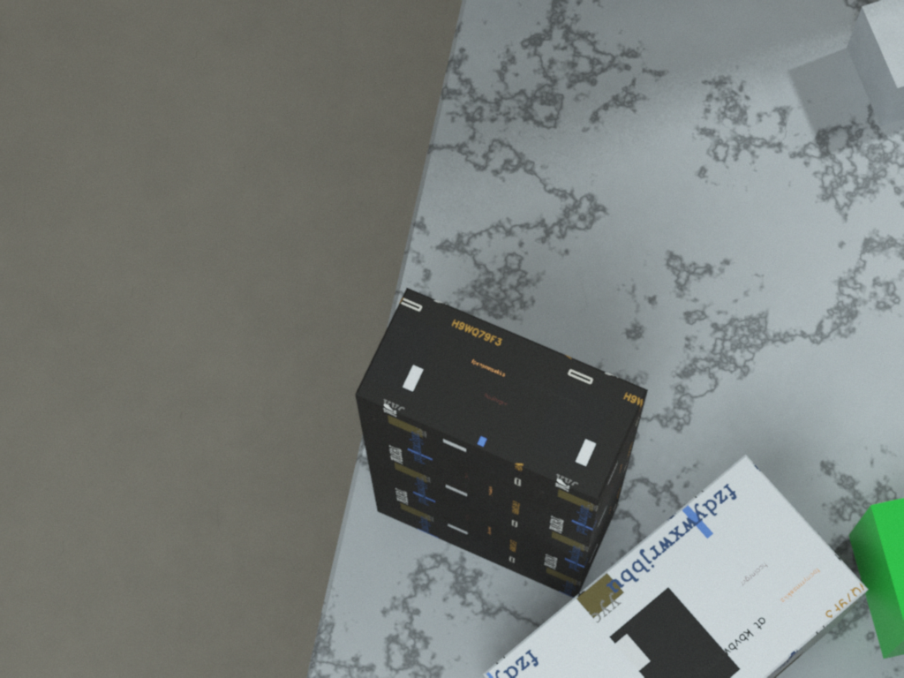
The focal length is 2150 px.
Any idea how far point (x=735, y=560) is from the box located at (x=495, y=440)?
130 millimetres
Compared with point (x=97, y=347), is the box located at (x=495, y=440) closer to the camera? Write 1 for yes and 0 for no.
1
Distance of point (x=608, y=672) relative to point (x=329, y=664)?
127 millimetres
